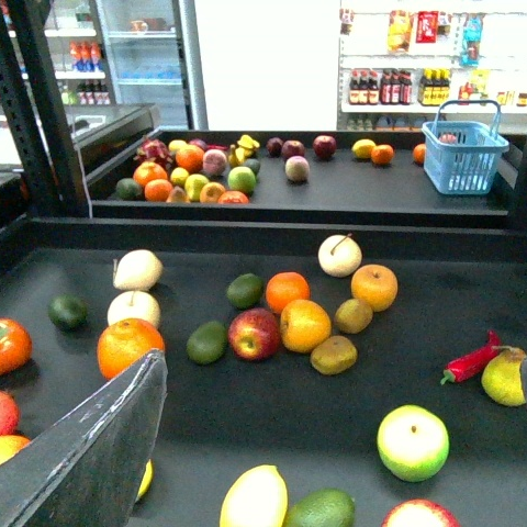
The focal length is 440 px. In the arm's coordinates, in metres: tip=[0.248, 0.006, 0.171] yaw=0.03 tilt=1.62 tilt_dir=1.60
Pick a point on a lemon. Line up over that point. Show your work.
Lemon: at (255, 495)
Spot straight below the gripper: below the picture
Offset right in the picture ≈ -0.068 m
Offset up in the picture ≈ 0.211 m
Picture right, in the arm's axes = (cos(yaw), sin(yaw)) = (cos(0.03), sin(0.03)) = (1.000, 0.030)
Picture up, in the arm's axes = (-sin(yaw), cos(yaw)) = (-0.030, 1.000)
Move = offset right × picture right + offset up × picture up = -0.068 × (1.000, 0.030) + 0.211 × (-0.030, 1.000) = (-0.074, 0.209) m
Target = tip + move = (0.248, 0.006) + (-0.074, 0.209) = (0.174, 0.215) m
Distance to move = √((-0.074)² + 0.209²) = 0.222 m
Lined up before moving (within 0.02 m)? 0.222 ≥ 0.02, so no
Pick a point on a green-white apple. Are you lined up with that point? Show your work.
Green-white apple: at (413, 441)
Spot straight below the gripper: below the picture
Offset right in the picture ≈ 0.107 m
Offset up in the picture ≈ 0.273 m
Picture right, in the arm's axes = (cos(yaw), sin(yaw)) = (cos(0.03), sin(0.03)) = (1.000, 0.030)
Picture up, in the arm's axes = (-sin(yaw), cos(yaw)) = (-0.030, 1.000)
Move = offset right × picture right + offset up × picture up = 0.107 × (1.000, 0.030) + 0.273 × (-0.030, 1.000) = (0.099, 0.276) m
Target = tip + move = (0.248, 0.006) + (0.099, 0.276) = (0.347, 0.282) m
Distance to move = √(0.099² + 0.276²) = 0.293 m
Lined up (within 0.02 m)? 0.293 ≥ 0.02, so no
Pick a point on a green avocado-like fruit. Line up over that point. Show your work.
Green avocado-like fruit: at (325, 509)
Spot straight below the gripper: below the picture
Offset right in the picture ≈ 0.003 m
Offset up in the picture ≈ 0.203 m
Picture right, in the arm's axes = (cos(yaw), sin(yaw)) = (cos(0.03), sin(0.03)) = (1.000, 0.030)
Picture up, in the arm's axes = (-sin(yaw), cos(yaw)) = (-0.030, 1.000)
Move = offset right × picture right + offset up × picture up = 0.003 × (1.000, 0.030) + 0.203 × (-0.030, 1.000) = (-0.003, 0.203) m
Target = tip + move = (0.248, 0.006) + (-0.003, 0.203) = (0.245, 0.209) m
Distance to move = √((-0.003)² + 0.203²) = 0.203 m
Lined up before moving (within 0.02 m)? 0.203 ≥ 0.02, so no
